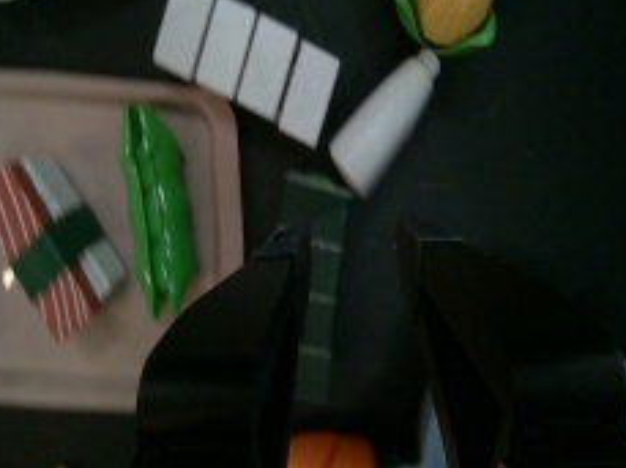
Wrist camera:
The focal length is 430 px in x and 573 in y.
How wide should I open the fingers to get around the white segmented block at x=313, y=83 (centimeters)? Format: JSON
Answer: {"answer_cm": 2.3}
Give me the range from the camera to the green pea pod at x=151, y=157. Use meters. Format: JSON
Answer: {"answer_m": 0.246}
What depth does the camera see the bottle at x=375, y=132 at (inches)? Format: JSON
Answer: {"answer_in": 9.2}
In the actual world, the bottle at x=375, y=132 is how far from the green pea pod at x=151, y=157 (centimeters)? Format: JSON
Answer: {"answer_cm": 12.8}
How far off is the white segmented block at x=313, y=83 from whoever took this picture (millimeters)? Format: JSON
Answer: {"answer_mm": 233}
